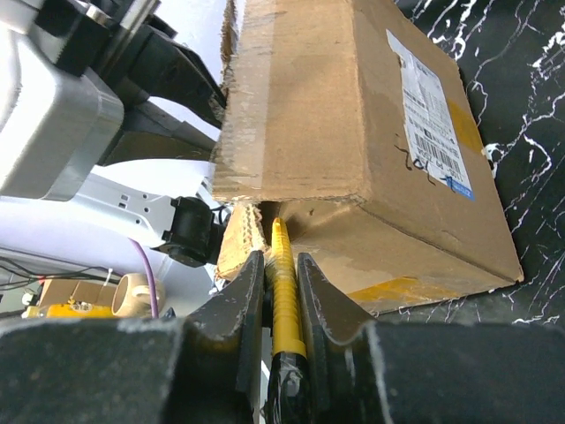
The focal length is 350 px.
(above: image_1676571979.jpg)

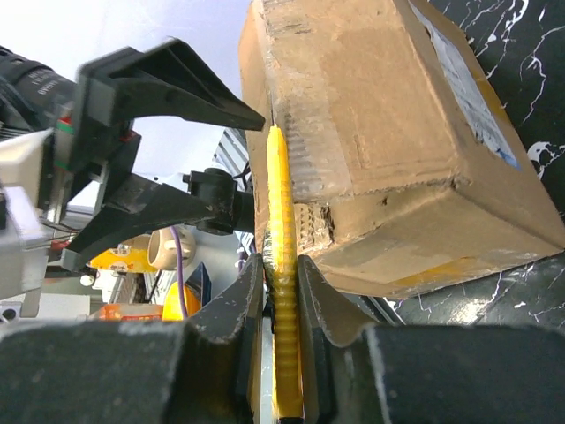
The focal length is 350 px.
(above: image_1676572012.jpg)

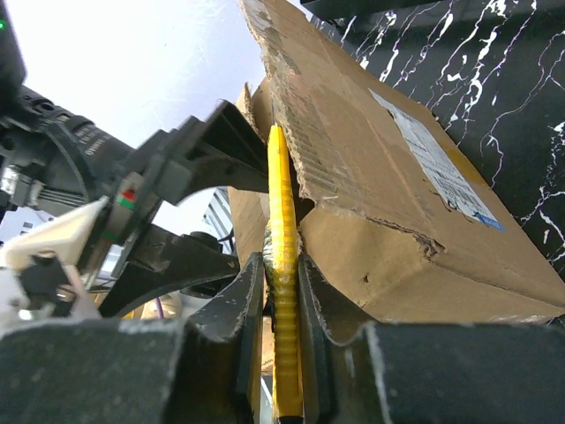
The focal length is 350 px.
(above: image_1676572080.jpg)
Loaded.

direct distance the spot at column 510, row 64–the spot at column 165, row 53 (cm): 57
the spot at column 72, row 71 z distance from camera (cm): 60
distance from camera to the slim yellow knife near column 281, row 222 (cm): 13
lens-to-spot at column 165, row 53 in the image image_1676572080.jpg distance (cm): 65
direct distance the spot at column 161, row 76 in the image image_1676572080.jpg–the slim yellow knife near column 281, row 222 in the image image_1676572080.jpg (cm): 64
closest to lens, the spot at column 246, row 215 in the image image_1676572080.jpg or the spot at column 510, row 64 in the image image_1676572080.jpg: spot at column 246, row 215 in the image image_1676572080.jpg
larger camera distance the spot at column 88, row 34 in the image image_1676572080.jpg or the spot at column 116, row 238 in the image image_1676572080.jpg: spot at column 88, row 34 in the image image_1676572080.jpg
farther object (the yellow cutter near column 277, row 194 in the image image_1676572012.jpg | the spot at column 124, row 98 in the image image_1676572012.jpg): spot at column 124, row 98 in the image image_1676572012.jpg
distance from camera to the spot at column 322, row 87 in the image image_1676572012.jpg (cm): 18
